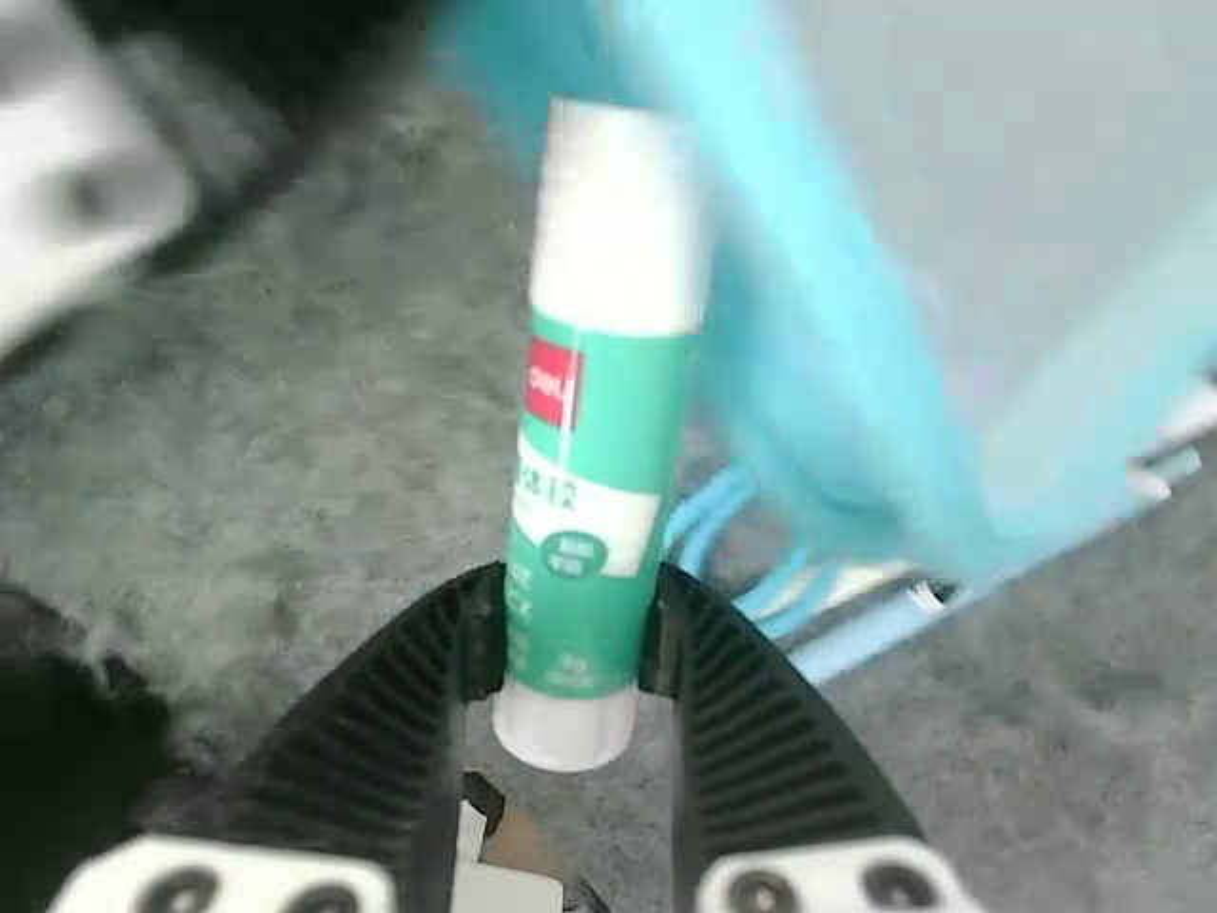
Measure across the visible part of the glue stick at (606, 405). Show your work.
Real size ≈ 9.8 cm
Edges: (571, 771), (635, 110)
Apparent size = sqrt((635 - 571)^2 + (771 - 110)^2) = 664 px
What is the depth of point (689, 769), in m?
0.094
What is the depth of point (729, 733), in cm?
9.9
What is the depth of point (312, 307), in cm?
20.7
